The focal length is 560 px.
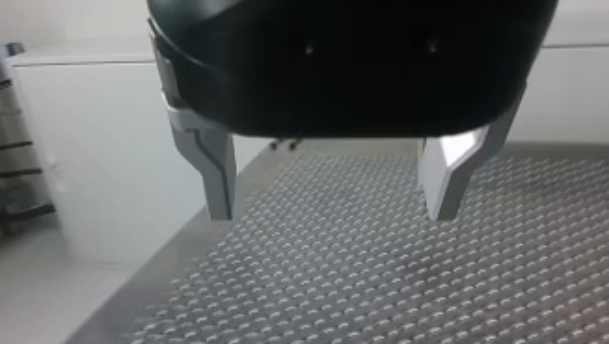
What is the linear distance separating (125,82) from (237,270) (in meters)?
1.094

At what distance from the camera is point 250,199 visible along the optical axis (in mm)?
693

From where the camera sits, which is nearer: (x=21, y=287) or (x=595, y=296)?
(x=595, y=296)

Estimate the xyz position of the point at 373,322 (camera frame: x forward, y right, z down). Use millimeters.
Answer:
(458, 56, 122)

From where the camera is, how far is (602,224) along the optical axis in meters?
0.565

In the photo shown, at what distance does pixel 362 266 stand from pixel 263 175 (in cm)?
26.5

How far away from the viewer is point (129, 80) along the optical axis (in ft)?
4.915

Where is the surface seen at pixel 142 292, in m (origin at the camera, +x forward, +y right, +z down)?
(0.525, -0.152, 0.114)

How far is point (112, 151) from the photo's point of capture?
5.326 feet

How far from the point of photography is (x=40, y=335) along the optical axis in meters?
1.632

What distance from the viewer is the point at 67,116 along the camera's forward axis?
162.7cm

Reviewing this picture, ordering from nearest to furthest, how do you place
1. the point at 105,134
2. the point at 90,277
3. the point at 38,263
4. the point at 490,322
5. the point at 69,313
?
the point at 490,322 → the point at 105,134 → the point at 69,313 → the point at 90,277 → the point at 38,263

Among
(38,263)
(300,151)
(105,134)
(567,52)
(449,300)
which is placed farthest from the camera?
(38,263)

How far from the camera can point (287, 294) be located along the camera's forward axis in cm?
50.3

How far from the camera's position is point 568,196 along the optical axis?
624 mm

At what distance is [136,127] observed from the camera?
5.109 feet

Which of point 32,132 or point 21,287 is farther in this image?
point 21,287

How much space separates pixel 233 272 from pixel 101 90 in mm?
1157

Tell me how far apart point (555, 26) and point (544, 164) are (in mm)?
632

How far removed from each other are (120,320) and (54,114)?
51.93 inches

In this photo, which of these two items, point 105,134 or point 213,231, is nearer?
point 213,231

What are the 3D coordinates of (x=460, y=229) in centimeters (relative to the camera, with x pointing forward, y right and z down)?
(58.0, 15.9, 5.9)

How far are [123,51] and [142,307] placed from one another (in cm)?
117.8
